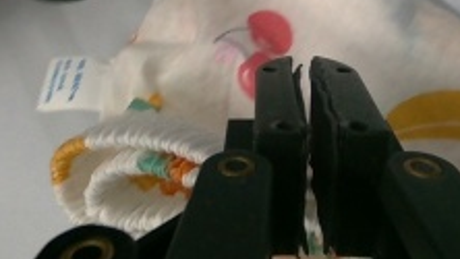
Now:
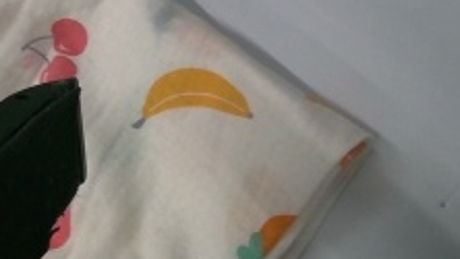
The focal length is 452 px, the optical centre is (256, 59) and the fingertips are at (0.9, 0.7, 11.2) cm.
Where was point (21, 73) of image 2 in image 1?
[217, 70]
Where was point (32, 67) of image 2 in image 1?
[227, 62]
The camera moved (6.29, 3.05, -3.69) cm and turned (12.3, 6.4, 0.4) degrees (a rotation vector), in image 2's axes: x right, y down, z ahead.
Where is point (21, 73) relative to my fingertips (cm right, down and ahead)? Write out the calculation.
Match in image 1: (217, 70)
Lens distortion: small
With the camera's turn undone = (217, 70) rotated by (-12.3, -6.4, -0.4) degrees = (164, 171)
Parallax in x = 164 - 21 = 143 px
Pixels from centre = 164 - 256 = -92 px
Depth = (focal length * move right - pixels from centre * move ahead) / parallax = (452 * 6.29 - (-92) * (-3.69)) / 143 = (2843.08 - 339.48) / 143 = 2503.6 / 143 = 17.5 cm
Right of the camera = (x - centre x) * depth / focal length = (21 - 256) * 17.5 / 452 = -9.1 cm
Down from the camera = (y - centre y) * depth / focal length = (73 - 59) * 17.5 / 452 = 0.5 cm
From the fingertips = (right, down, depth) - fingertips = (-9.1, 0.5, 17.5) - (0.9, 0.7, 11.2) = (-10.0, -0.2, 6.3) cm
If I closed now, would that point be between the fingertips? no
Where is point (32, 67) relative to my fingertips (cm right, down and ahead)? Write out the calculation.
Match in image 1: (227, 62)
Lens distortion: small
With the camera's turn undone = (227, 62) rotated by (-12.3, -6.4, -0.4) degrees = (175, 162)
Parallax in x = 175 - 32 = 143 px
Pixels from centre = 175 - 256 = -81 px
Depth = (focal length * move right - pixels from centre * move ahead) / parallax = (452 * 6.29 - (-81) * (-3.69)) / 143 = (2843.08 - 298.89) / 143 = 2544.19 / 143 = 17.8 cm
Right of the camera = (x - centre x) * depth / focal length = (32 - 256) * 17.8 / 452 = -8.8 cm
Down from the camera = (y - centre y) * depth / focal length = (67 - 59) * 17.8 / 452 = 0.3 cm
From the fingertips = (right, down, depth) - fingertips = (-8.8, 0.3, 17.8) - (0.9, 0.7, 11.2) = (-9.7, -0.4, 6.6) cm
If I closed now, would that point be between the fingertips? no
